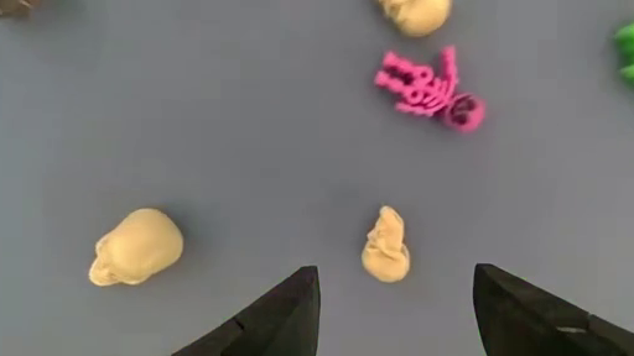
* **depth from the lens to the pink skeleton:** 120 millimetres
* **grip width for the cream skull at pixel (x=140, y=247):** 18 millimetres
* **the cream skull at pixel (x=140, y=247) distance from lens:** 121 millimetres
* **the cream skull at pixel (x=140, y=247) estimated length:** 33 millimetres
